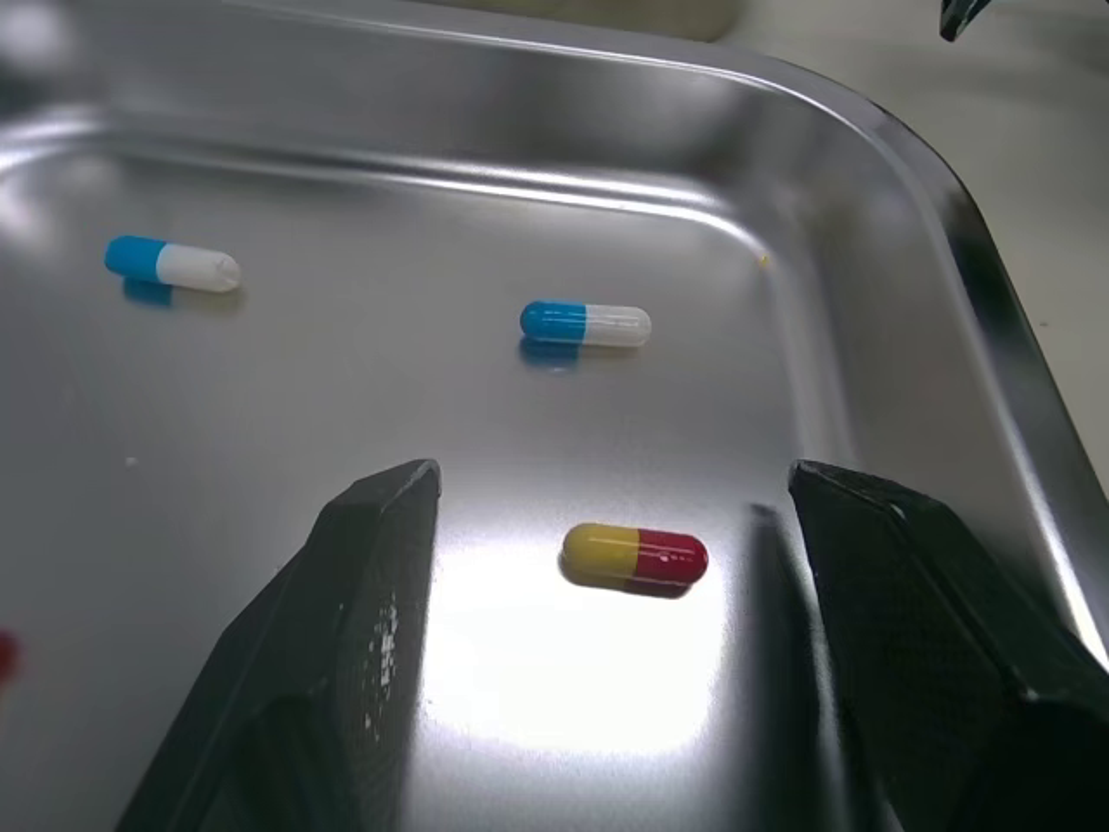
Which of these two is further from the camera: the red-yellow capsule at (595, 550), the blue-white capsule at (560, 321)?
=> Looks like the blue-white capsule.
